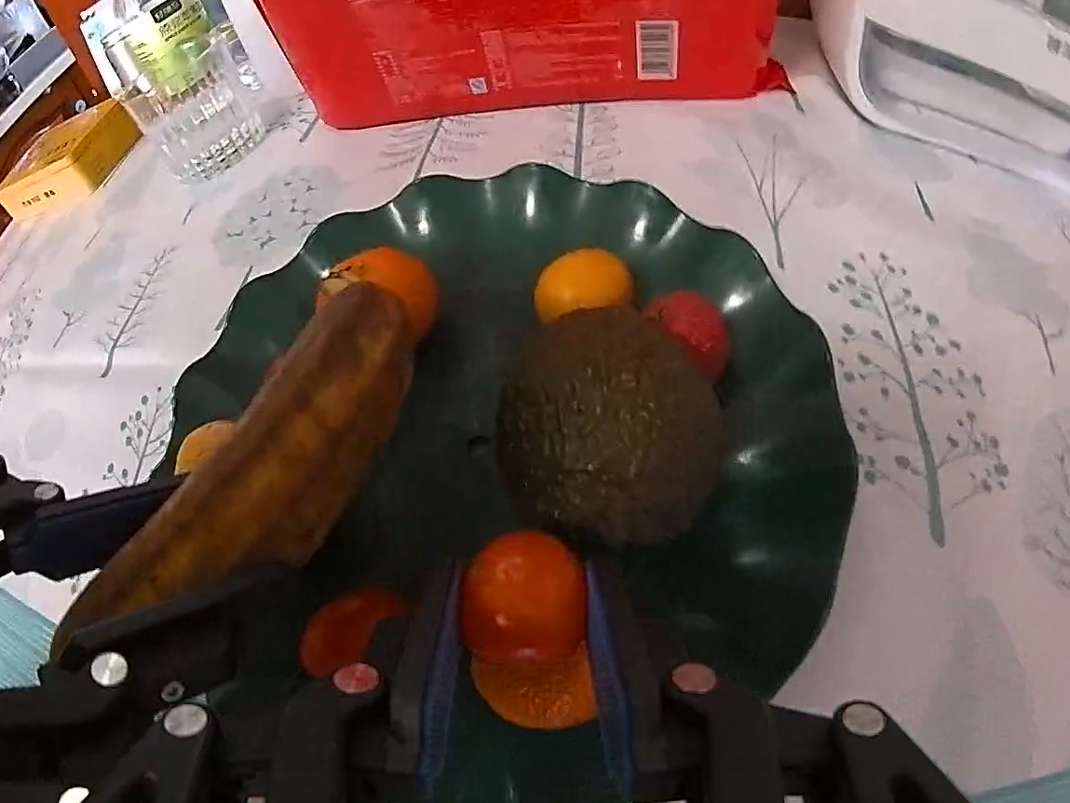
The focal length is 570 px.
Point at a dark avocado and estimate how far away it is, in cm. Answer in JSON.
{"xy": [610, 438], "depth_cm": 12.8}
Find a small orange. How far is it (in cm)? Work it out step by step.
Pixel: (589, 278)
Opposite edges: (533, 292), (629, 271)
Size in pixels = √((629 − 533)² + (292 − 271)²) = 98 px
Physical size ≈ 3.4 cm
Distance = focal length × physical size / size in pixels = 570 × 3.4 / 98 = 19.8 cm
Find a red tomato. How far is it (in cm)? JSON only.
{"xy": [335, 635], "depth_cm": 14.2}
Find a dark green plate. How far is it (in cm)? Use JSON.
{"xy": [744, 589], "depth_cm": 14.6}
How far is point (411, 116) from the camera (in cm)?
30.4
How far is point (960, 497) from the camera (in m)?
0.159
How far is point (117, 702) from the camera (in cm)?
6.6
